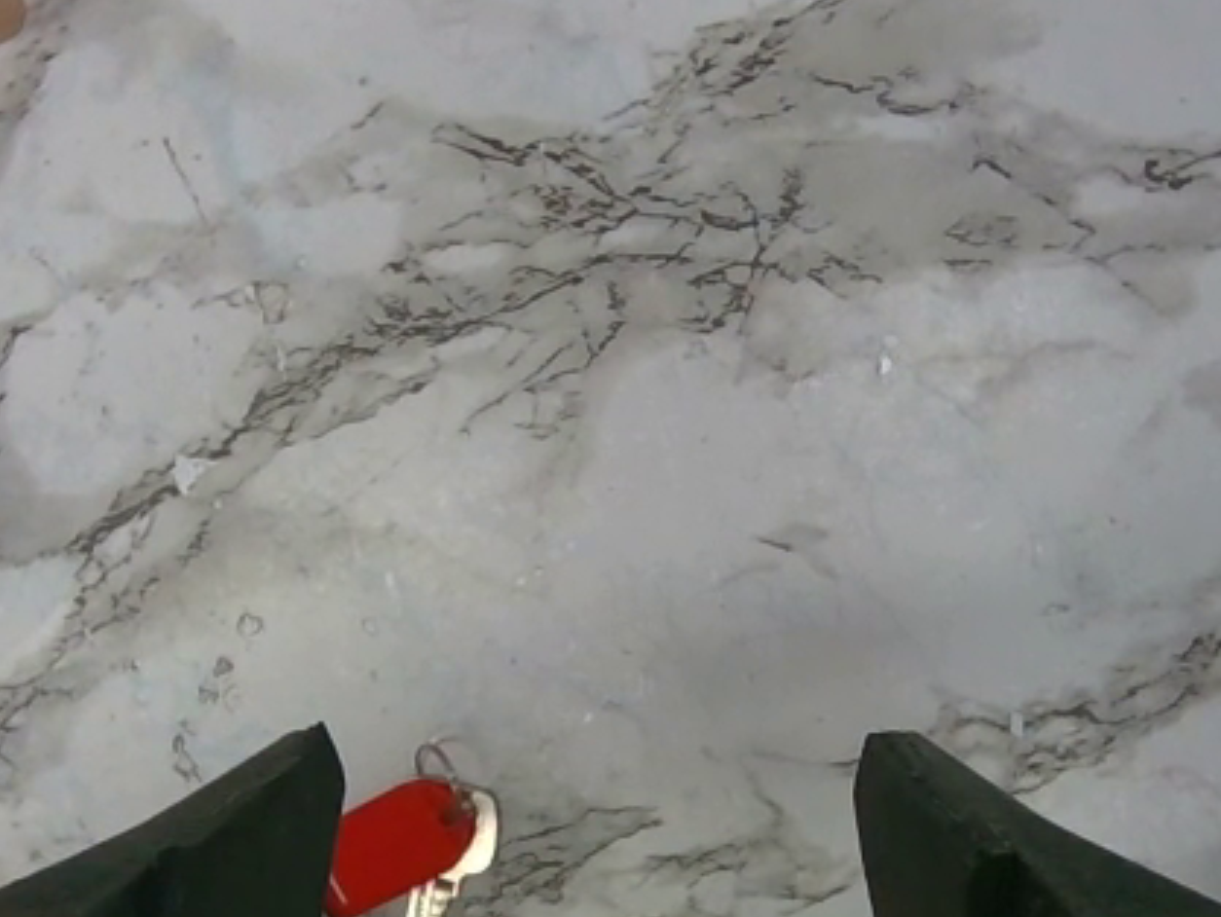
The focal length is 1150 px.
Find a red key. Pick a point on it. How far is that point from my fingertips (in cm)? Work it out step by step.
Where the fingertips would meet: at (595, 751), depth ≈ 14.9 cm
Red key: at (398, 839), depth ≈ 25.3 cm
Ahead = object depth - fingertip depth = 25.3 - 14.9 = 10.4 cm
Right of the fingertips ≈ -4.8 cm
Down from the fingertips ≈ 3.2 cm
Total distance = sqrt(ahead^2 + right^2 + down^2) = sqrt(10.4^2 + (-4.8)^2 + 3.2^2) = 11.9 cm
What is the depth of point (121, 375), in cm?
25.9
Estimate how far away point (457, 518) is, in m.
0.25
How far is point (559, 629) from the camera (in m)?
0.25
